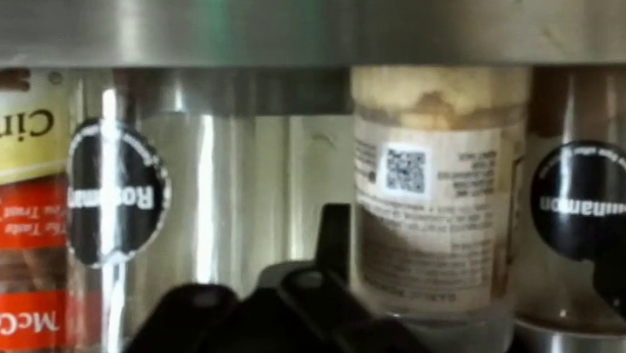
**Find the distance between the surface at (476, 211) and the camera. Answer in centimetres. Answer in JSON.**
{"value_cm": 13.1}

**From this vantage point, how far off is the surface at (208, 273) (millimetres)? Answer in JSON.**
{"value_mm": 149}

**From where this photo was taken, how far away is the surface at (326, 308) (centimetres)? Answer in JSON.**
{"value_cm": 11.3}

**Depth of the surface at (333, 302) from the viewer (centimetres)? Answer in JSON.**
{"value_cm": 11.5}

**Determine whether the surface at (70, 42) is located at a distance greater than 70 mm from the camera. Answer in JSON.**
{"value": true}

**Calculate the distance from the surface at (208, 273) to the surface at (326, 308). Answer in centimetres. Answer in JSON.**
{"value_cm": 4.5}

